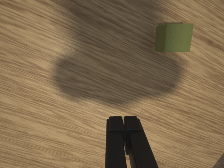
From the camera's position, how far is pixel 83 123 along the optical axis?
20.1 centimetres

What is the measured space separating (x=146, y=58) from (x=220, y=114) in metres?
0.15

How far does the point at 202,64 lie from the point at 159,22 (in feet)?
0.28

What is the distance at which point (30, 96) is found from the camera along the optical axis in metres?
0.18

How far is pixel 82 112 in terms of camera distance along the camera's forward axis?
0.643ft

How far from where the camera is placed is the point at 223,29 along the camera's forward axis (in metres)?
0.18

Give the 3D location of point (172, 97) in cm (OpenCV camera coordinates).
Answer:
(9.0, 2.0, 19.9)

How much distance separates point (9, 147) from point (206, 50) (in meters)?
0.32

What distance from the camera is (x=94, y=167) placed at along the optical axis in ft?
0.74

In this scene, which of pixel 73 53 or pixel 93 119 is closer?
pixel 73 53

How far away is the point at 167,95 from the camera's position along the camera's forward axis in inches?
7.75

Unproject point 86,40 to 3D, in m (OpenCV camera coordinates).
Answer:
(-0.032, -0.055, 0.169)

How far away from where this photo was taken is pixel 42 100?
18.7 cm

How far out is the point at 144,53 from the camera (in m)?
0.18

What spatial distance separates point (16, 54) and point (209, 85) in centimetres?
26.8

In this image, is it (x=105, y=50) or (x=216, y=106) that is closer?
(x=105, y=50)
